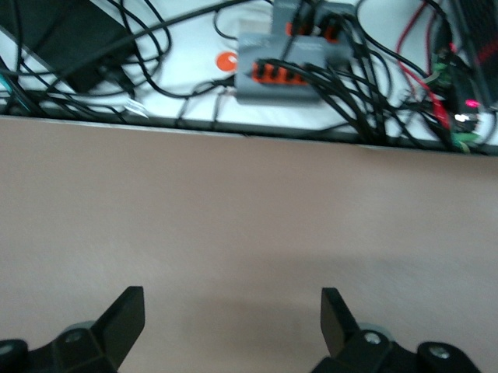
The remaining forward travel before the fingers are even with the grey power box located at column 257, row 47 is 6.6 in.
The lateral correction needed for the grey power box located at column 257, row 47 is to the right.
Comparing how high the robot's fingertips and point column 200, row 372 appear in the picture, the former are higher.
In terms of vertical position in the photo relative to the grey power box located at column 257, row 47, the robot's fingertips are further down.
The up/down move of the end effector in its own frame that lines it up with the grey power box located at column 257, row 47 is 7.8 in up.
